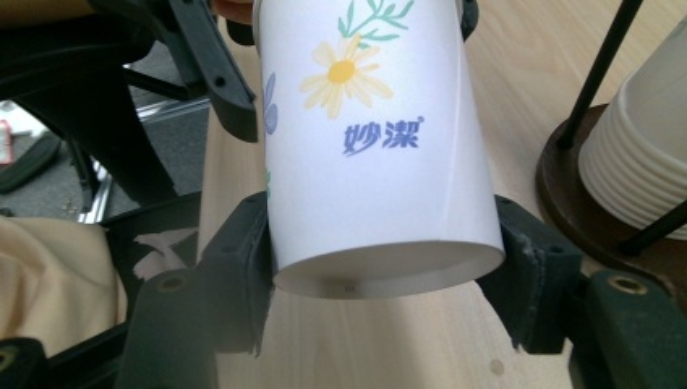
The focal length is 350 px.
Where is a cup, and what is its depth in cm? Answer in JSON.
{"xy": [384, 230], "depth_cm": 5.6}
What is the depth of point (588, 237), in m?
0.168
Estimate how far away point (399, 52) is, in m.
0.064
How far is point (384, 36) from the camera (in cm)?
6.5
